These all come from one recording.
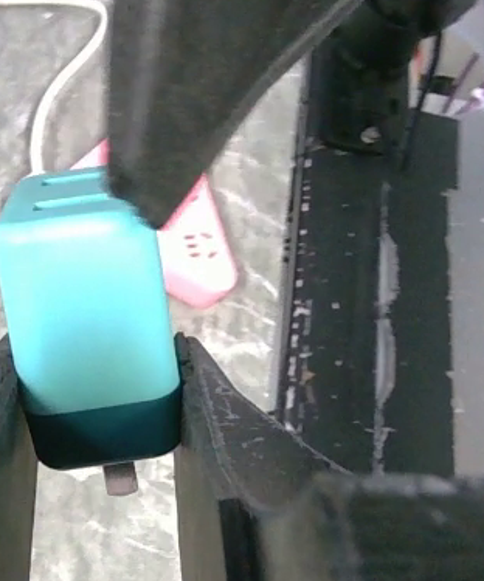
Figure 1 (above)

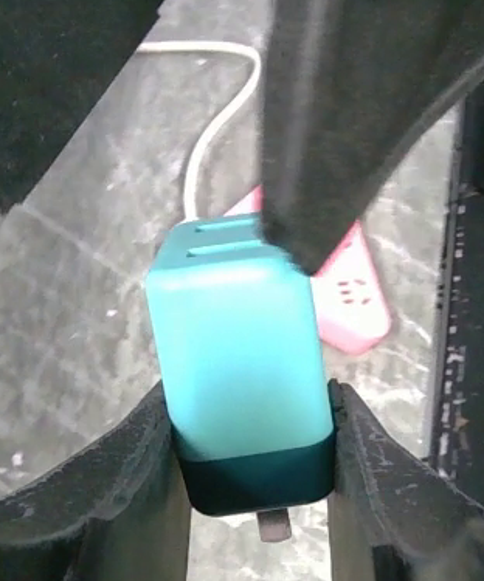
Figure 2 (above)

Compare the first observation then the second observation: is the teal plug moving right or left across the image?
right
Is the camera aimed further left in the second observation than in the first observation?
yes
